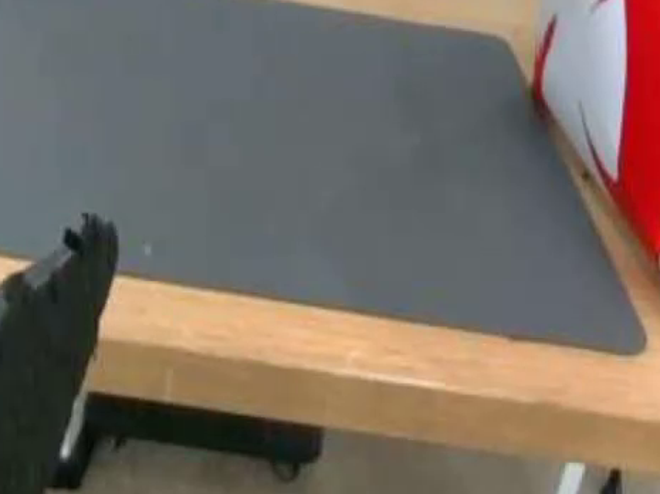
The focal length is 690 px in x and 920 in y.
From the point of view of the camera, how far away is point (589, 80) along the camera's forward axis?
0.356m

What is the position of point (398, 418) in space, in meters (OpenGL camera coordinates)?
(0.028, -0.052, -0.279)

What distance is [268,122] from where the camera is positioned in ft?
1.445

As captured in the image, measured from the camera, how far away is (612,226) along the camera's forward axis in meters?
0.386

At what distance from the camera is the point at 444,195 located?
39.2 cm

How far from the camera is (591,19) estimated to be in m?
0.344

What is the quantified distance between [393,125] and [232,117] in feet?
0.352

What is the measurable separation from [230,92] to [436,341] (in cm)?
23.9

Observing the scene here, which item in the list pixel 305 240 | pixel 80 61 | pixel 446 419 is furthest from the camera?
pixel 80 61

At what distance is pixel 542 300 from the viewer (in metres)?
0.324

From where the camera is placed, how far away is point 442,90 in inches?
20.16

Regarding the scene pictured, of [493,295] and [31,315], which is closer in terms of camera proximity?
[31,315]

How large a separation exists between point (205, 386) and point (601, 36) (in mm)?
230

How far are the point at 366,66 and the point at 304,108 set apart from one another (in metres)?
0.092

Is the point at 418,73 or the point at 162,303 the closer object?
the point at 162,303

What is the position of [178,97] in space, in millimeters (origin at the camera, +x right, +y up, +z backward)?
(-101, 75, -455)

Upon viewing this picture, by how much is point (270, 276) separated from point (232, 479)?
47.32 inches

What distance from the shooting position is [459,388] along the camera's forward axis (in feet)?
0.896

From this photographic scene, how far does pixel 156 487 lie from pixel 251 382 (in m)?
1.219

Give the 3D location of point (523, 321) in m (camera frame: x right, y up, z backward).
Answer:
(0.087, -0.025, -0.309)

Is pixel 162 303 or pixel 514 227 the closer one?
pixel 162 303

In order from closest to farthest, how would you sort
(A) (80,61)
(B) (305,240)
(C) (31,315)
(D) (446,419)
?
(C) (31,315) → (D) (446,419) → (B) (305,240) → (A) (80,61)

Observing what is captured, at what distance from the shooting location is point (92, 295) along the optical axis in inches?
4.87
